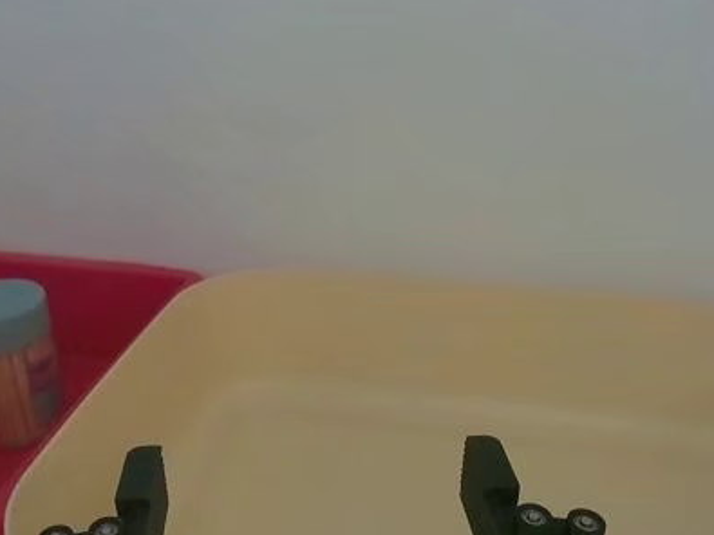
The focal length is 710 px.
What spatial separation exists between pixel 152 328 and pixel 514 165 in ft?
0.670

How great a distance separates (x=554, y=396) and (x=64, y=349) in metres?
0.300

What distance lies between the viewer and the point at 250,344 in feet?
1.354

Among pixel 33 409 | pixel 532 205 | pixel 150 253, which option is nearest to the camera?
pixel 33 409

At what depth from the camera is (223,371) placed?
41.1cm

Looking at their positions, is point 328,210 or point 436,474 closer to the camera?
point 436,474

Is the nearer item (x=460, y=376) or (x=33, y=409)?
(x=33, y=409)

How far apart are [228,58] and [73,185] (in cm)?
12.7

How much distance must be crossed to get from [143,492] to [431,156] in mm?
277

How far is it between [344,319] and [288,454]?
0.274 ft

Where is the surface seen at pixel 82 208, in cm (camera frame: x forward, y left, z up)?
(42.8, 17.0, 3.7)

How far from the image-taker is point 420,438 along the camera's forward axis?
0.392 m

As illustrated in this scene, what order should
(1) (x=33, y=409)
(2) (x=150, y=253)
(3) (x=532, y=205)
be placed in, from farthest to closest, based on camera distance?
(2) (x=150, y=253), (3) (x=532, y=205), (1) (x=33, y=409)

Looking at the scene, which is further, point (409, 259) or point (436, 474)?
point (409, 259)

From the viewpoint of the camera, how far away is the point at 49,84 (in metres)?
0.399

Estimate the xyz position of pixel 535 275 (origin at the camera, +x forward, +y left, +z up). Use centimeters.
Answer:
(40.8, -9.8, -0.5)

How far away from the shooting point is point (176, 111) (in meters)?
0.398

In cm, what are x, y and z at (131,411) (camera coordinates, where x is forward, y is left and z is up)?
(31.2, 10.3, -6.5)

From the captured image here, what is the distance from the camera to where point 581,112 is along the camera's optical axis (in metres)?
0.373

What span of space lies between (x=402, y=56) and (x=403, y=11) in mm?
21

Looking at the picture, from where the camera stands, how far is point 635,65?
0.361 metres

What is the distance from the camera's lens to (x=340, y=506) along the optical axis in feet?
1.123

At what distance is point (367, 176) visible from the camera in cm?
39.8
